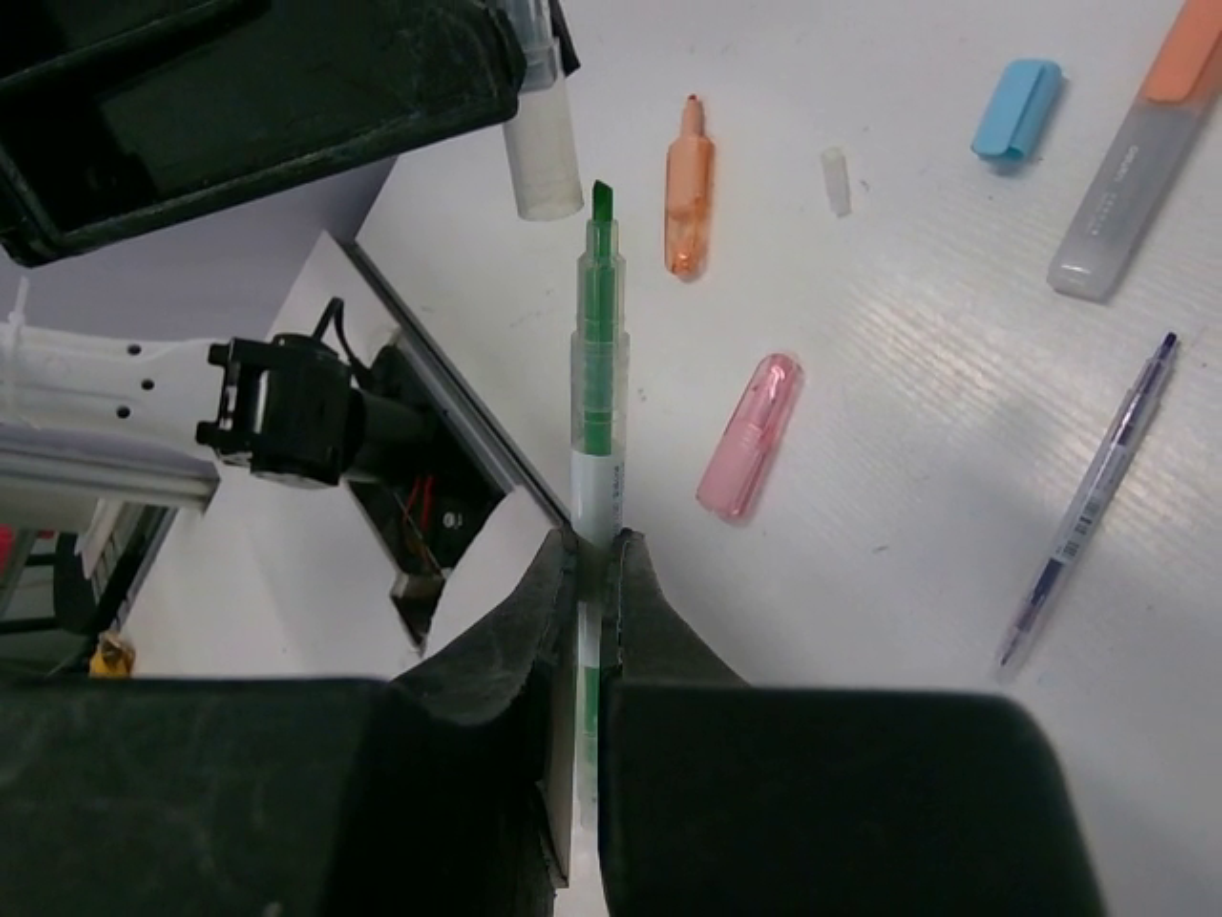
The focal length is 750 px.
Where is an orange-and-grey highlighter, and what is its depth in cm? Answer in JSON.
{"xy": [1159, 128], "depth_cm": 27.9}
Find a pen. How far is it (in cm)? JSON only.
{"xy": [1135, 415], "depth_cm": 27.1}
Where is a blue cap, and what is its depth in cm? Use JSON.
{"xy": [1012, 125], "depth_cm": 31.1}
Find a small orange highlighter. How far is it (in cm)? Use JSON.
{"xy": [690, 157], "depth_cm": 42.8}
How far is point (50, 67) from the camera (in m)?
0.107
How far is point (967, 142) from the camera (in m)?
0.337
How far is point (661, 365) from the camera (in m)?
0.429
